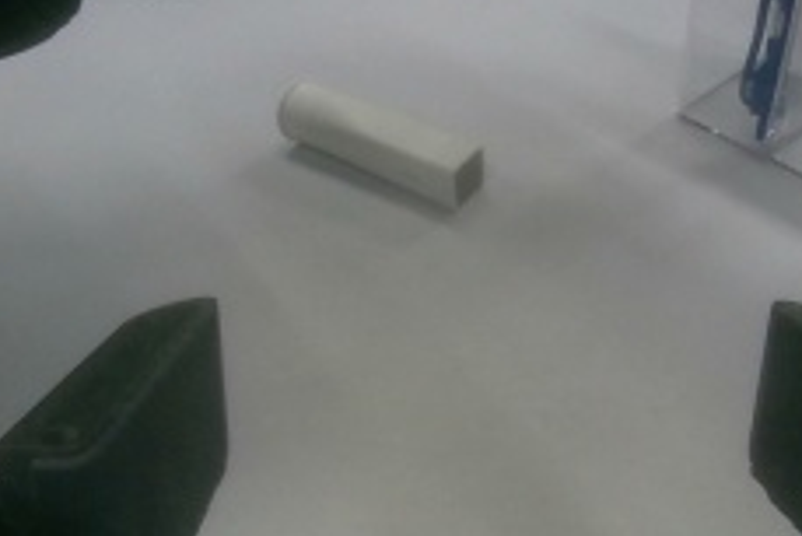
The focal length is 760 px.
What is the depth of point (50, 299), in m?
0.278
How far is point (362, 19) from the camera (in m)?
0.397
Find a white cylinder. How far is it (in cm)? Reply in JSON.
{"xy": [379, 141], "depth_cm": 28.7}
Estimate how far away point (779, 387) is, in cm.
9.3
